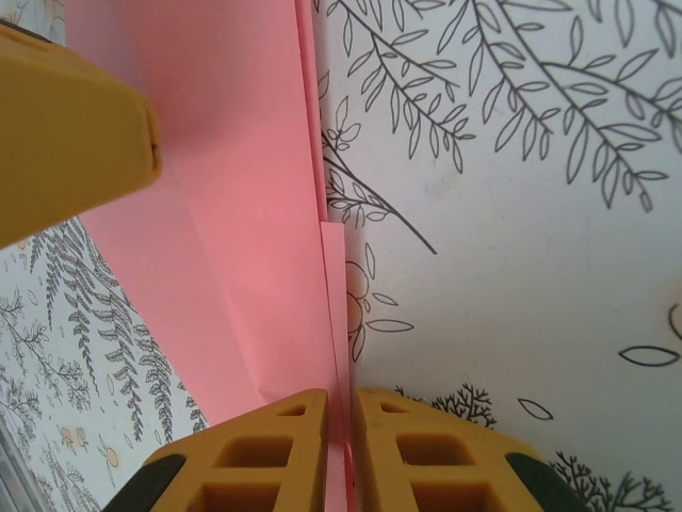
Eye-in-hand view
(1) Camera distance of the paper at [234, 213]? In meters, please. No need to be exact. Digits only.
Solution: 0.10
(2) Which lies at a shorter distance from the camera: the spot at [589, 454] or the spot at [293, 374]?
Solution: spot at [589, 454]
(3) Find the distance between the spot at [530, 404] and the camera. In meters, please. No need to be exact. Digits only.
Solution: 0.07
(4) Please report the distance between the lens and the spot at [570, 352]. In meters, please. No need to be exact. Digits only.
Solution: 0.07
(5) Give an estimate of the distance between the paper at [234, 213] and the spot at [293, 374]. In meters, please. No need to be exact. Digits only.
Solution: 0.04
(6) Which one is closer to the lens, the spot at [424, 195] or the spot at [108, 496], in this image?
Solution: spot at [424, 195]
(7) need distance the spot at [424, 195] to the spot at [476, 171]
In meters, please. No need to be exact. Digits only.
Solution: 0.01
